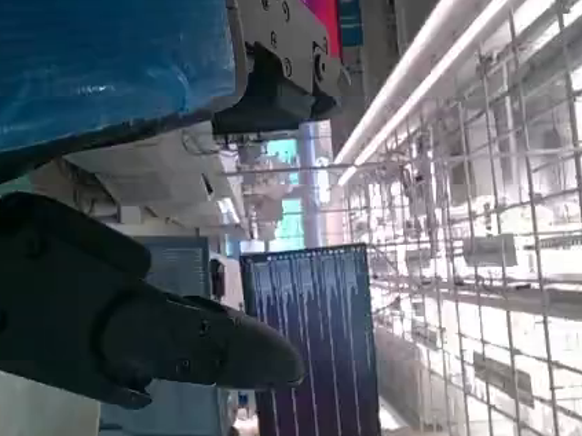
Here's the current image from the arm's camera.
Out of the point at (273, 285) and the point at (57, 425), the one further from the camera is the point at (273, 285).
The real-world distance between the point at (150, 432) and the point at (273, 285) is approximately 0.54m.
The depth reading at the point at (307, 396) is 1.56m.
